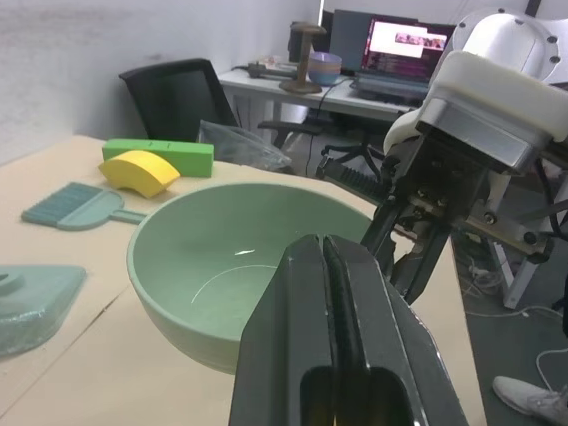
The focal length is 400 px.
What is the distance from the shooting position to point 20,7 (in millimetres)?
699

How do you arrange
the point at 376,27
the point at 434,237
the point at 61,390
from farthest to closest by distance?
the point at 376,27 → the point at 61,390 → the point at 434,237

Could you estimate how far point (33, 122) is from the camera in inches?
30.34

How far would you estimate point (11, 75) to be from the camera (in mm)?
715

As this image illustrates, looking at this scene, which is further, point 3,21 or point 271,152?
point 271,152

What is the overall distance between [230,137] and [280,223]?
34.44 inches

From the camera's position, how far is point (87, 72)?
2.853 feet

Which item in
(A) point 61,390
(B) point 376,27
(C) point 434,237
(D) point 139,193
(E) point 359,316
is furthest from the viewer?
(B) point 376,27

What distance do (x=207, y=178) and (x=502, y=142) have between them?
0.64 m

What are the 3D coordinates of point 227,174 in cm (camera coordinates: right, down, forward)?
(-10.7, -7.3, 76.0)

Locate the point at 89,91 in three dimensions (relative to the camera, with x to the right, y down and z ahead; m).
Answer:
(-0.428, -0.268, 0.882)

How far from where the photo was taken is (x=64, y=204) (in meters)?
0.61

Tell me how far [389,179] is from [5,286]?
1.276 feet

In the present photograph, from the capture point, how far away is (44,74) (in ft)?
2.54

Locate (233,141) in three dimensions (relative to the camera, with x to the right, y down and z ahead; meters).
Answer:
(-0.136, -0.194, 1.082)

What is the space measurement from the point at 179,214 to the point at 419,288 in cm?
13.2

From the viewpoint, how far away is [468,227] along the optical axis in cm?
19.1

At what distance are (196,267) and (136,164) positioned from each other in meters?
0.47

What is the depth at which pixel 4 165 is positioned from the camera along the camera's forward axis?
725 millimetres

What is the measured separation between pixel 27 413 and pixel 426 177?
14.04 inches

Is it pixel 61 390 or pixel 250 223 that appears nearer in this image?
pixel 250 223

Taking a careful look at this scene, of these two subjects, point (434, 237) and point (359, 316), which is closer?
point (359, 316)

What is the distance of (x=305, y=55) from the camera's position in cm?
144.0
